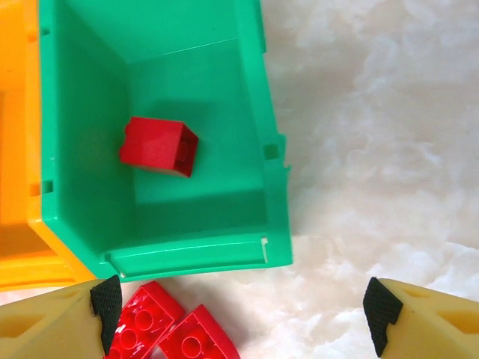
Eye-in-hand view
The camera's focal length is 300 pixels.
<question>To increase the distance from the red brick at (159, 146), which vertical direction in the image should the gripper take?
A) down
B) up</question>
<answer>A) down</answer>
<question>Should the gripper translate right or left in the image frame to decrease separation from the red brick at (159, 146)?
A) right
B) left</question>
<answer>B) left</answer>
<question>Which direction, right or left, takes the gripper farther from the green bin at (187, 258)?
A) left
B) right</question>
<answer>B) right</answer>
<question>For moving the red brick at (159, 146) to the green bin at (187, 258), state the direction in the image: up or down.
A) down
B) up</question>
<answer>A) down</answer>
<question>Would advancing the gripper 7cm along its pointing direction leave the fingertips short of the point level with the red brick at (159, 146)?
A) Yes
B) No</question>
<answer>A) Yes</answer>
